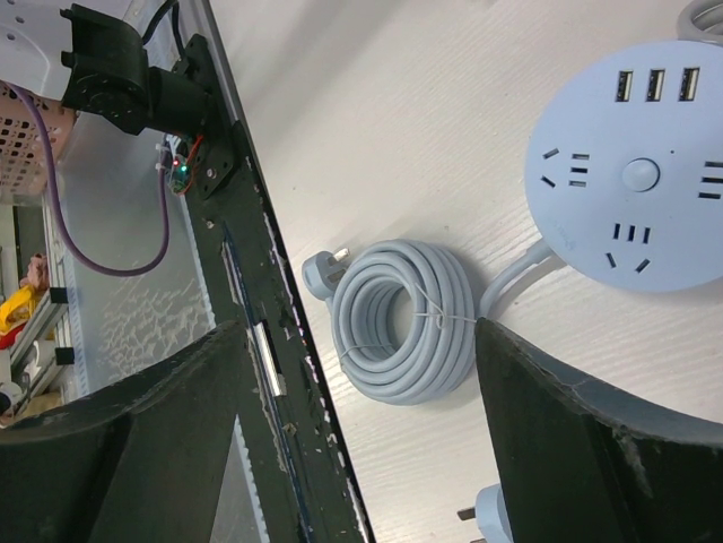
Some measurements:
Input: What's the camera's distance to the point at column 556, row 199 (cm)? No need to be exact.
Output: 24 cm
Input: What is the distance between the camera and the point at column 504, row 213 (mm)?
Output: 300 mm
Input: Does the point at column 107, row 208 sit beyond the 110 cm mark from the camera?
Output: no
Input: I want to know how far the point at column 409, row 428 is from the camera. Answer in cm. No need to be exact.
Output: 34 cm
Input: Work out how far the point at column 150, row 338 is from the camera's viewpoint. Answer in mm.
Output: 594 mm
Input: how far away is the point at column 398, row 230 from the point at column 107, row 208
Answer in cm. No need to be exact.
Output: 54 cm
